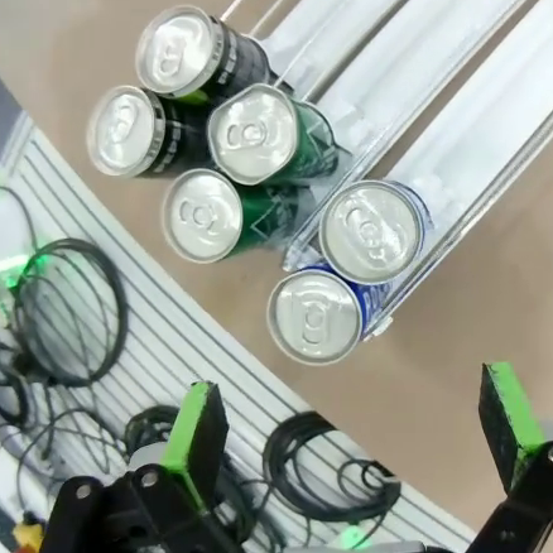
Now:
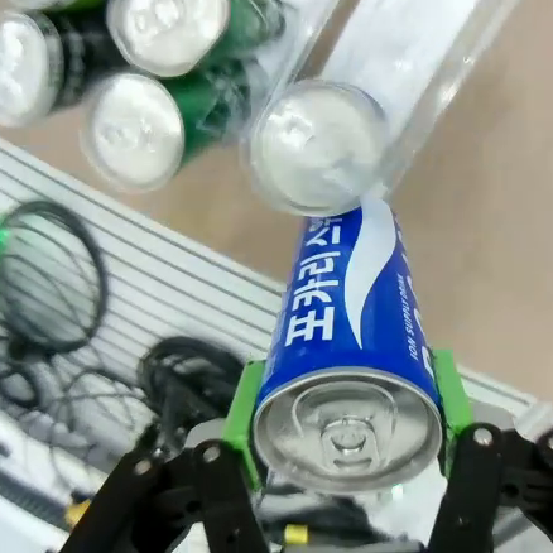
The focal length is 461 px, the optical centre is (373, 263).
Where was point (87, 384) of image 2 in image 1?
[76, 422]
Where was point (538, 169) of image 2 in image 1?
[524, 330]
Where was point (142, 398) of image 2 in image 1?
[122, 452]
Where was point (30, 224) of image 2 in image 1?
[73, 259]
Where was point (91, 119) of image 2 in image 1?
[172, 193]
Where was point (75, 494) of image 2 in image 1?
[28, 515]
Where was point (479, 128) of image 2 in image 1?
[479, 285]
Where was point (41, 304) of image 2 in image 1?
[57, 334]
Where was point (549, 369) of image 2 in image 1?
hidden
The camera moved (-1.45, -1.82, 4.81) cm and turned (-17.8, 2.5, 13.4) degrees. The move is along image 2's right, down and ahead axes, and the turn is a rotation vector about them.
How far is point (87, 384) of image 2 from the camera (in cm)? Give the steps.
Same point in image 1: (76, 422)
Lens distortion: too large to triangulate
Depth ≈ 61.8 cm
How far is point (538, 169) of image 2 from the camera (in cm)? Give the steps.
Same point in image 1: (524, 330)
Lens distortion: too large to triangulate
Depth ≈ 30.9 cm
